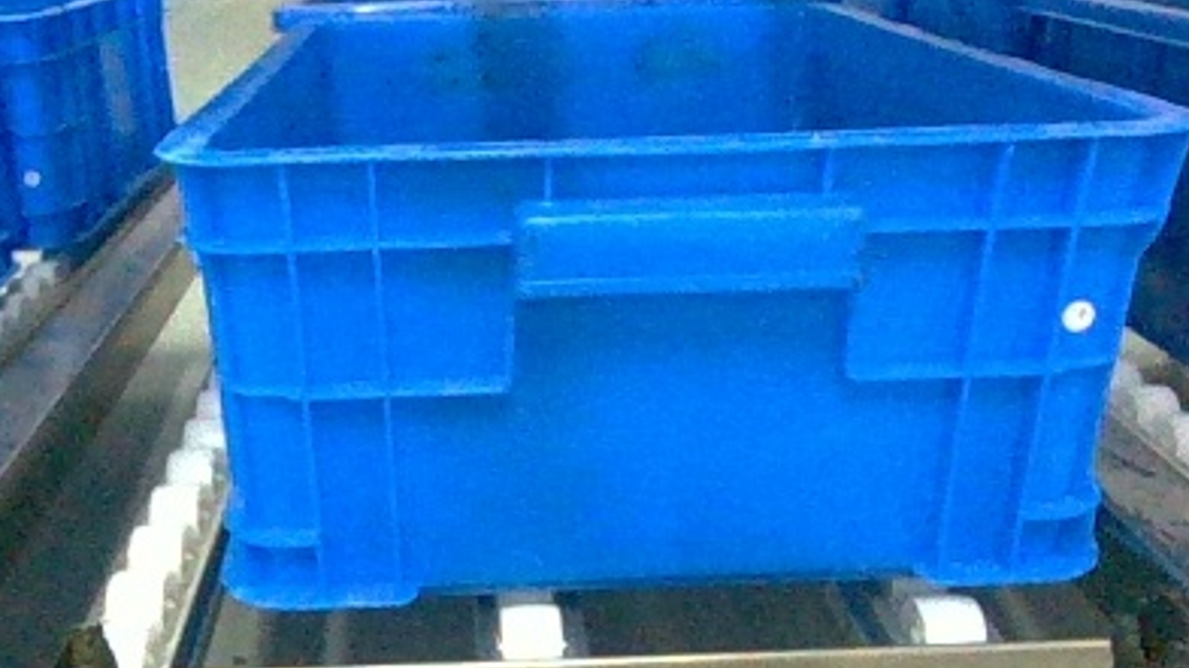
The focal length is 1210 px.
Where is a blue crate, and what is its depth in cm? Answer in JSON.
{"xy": [606, 288], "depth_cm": 35.6}
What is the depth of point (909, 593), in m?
0.431
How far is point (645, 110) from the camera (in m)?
0.777
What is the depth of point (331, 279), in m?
0.371
